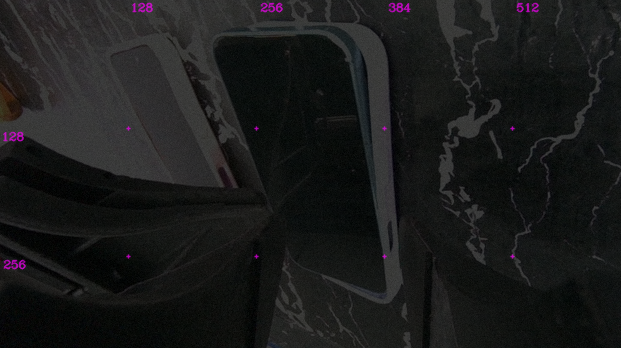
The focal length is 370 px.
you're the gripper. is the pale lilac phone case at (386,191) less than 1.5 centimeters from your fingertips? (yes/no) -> No.
